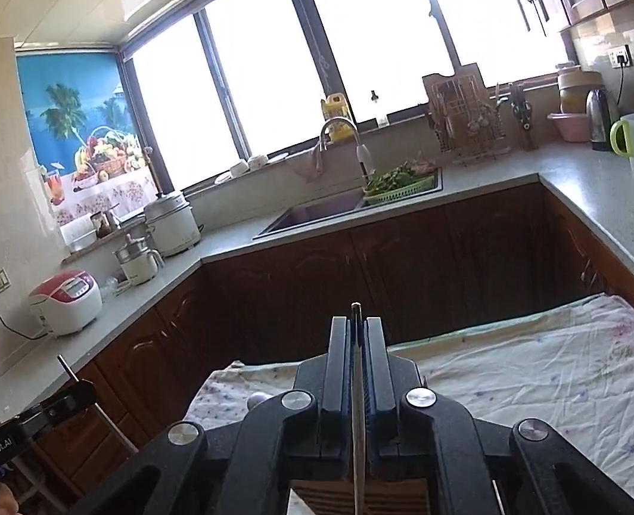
Give me the depth of pixel 208,486.
Options: 0.11 metres | 0.07 metres
Answer:
0.07 metres
Which is further into the scene, pixel 92,160 or pixel 488,101?
Options: pixel 488,101 | pixel 92,160
Answer:
pixel 92,160
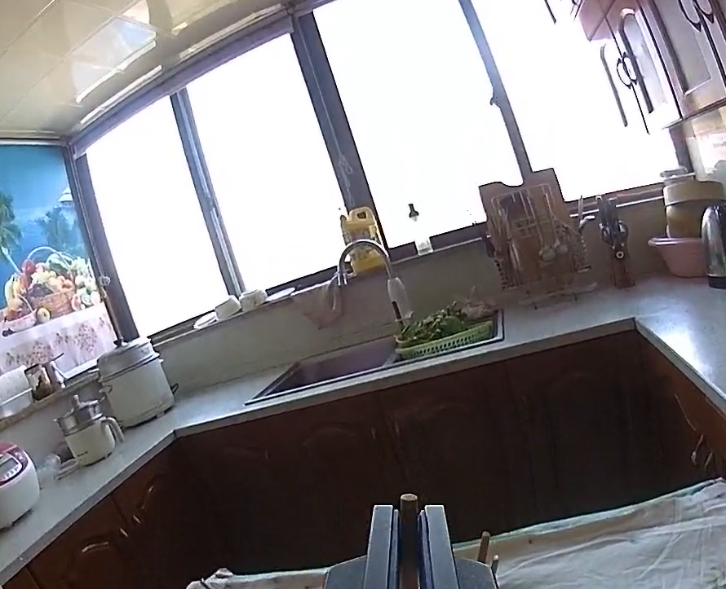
Give me the depth of pixel 302,35.
Options: 1.98 metres | 1.35 metres | 0.93 metres
Answer:
1.98 metres
Which is further into the scene, pixel 511,250 or pixel 103,214?
Options: pixel 511,250 | pixel 103,214
Answer:
pixel 103,214
